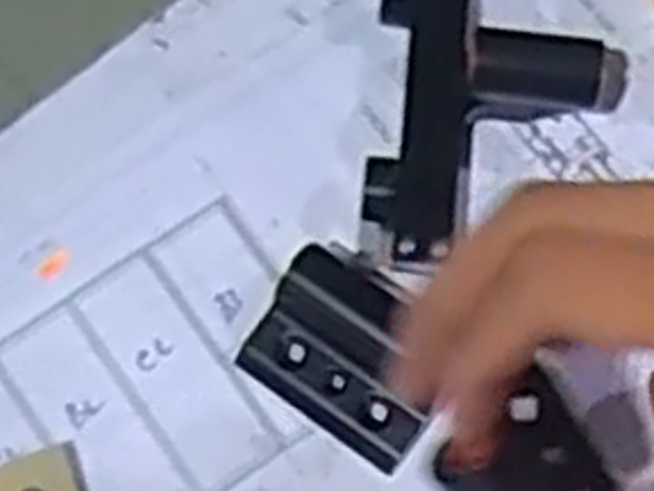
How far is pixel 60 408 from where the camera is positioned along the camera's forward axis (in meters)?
0.42

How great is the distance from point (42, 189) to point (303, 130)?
0.07 meters

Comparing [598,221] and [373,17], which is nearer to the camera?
[598,221]

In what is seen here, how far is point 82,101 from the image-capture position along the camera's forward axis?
45.5 centimetres

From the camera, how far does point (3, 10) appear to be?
0.47 meters

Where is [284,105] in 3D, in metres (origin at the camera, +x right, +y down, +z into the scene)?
(-0.012, -0.040, 0.449)

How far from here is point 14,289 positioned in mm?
432

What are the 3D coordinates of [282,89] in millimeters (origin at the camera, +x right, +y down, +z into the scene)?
(-13, -45, 451)

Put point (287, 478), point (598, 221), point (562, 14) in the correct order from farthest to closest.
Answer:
point (562, 14)
point (287, 478)
point (598, 221)

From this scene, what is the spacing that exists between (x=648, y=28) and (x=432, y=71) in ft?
0.22

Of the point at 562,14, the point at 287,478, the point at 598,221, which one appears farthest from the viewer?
the point at 562,14

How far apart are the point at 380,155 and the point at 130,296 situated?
8.0cm

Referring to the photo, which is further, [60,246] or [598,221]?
[60,246]

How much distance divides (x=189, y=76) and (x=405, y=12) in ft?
0.22

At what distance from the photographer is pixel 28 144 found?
451mm

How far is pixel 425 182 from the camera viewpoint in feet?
1.40

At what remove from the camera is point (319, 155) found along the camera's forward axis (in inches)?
17.40

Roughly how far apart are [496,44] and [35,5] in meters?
0.14

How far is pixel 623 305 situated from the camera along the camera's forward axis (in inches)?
11.16

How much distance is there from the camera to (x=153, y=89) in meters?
0.45

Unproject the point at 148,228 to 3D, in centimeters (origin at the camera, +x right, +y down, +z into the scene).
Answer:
(-4.9, -0.5, 43.7)

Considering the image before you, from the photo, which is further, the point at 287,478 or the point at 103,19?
the point at 103,19

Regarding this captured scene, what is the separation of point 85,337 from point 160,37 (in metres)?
0.09
